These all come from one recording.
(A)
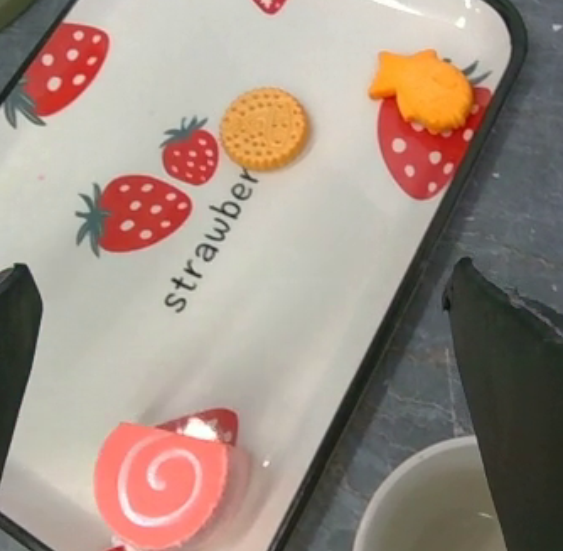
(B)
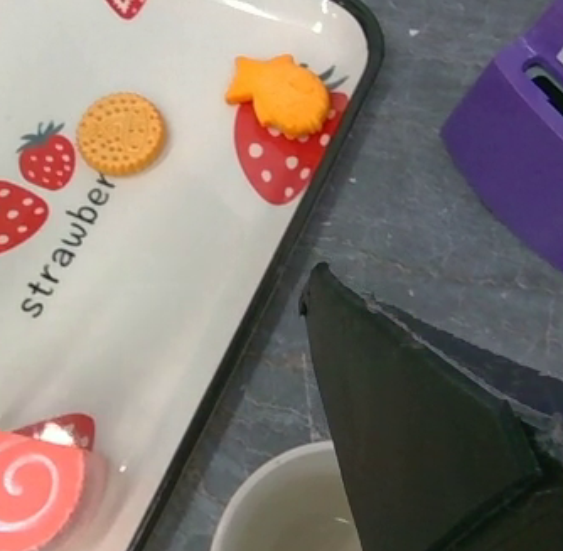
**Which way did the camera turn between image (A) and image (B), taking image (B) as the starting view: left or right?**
left

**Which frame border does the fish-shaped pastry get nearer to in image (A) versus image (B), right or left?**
right

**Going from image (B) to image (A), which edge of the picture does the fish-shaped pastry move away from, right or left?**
left

